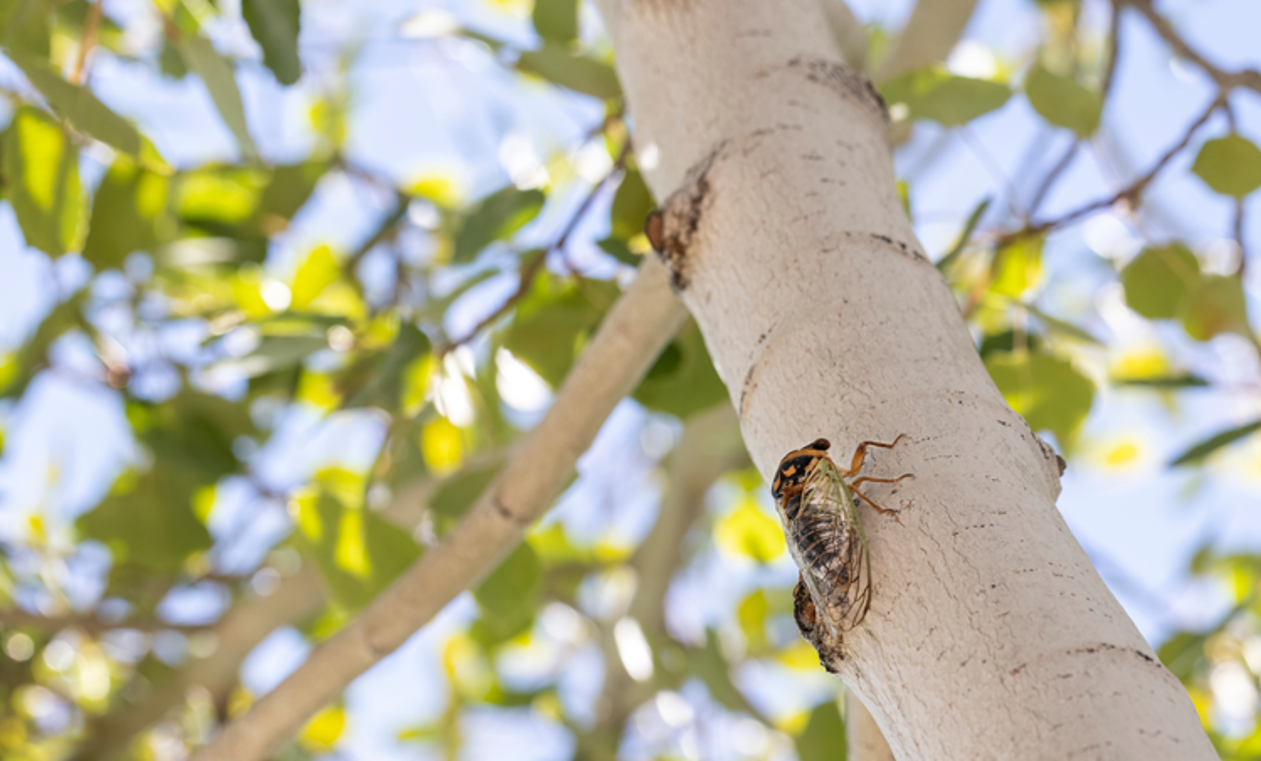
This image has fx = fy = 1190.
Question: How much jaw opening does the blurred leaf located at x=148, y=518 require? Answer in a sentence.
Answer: The blurred leaf located at x=148, y=518 measures 3.6 centimeters across.

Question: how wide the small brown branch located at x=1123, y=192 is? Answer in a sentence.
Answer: The small brown branch located at x=1123, y=192 measures 0.3 centimeters across.

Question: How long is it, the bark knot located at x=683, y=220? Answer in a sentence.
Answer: The overall length of the bark knot located at x=683, y=220 works out to 2.3 centimeters.

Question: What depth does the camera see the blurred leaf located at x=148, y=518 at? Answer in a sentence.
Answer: Looking through the camera, the blurred leaf located at x=148, y=518 is about 37.8 centimeters away.

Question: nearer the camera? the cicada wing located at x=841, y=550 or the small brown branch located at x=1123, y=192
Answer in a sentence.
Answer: Between the cicada wing located at x=841, y=550 and the small brown branch located at x=1123, y=192, the lens is nearest to the cicada wing.

